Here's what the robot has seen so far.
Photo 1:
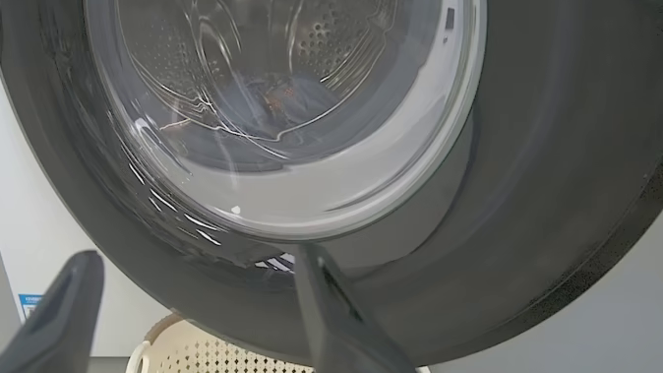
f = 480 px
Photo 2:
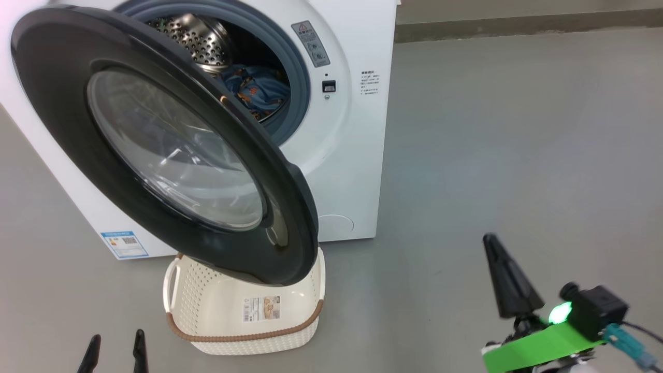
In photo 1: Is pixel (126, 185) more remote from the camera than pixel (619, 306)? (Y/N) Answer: N
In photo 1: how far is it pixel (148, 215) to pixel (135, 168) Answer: 1.9 inches
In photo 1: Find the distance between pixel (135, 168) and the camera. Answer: 17.0 inches
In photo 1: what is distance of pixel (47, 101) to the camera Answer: 14.7 inches
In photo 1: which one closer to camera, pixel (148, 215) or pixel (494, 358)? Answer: pixel (148, 215)
